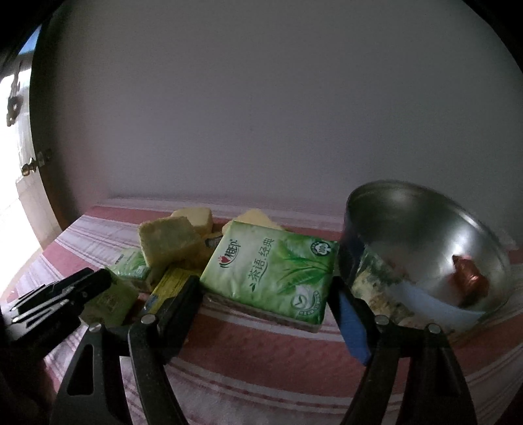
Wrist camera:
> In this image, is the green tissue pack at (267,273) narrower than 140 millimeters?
Yes
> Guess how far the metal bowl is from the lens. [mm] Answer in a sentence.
The range from the camera to the metal bowl is 258 millimeters.
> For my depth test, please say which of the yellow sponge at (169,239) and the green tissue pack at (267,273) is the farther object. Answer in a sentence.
Of the two, the yellow sponge at (169,239) and the green tissue pack at (267,273), the farther is the yellow sponge.
